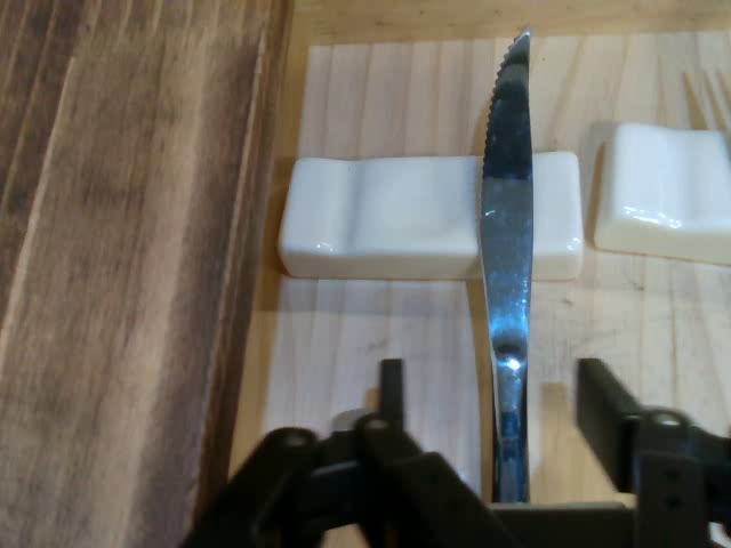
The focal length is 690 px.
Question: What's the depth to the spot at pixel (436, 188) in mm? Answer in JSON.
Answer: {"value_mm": 244}

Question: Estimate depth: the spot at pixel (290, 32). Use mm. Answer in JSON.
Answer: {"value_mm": 184}

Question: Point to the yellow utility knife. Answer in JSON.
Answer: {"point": null}

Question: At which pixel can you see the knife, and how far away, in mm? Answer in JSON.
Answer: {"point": [509, 263], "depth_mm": 231}

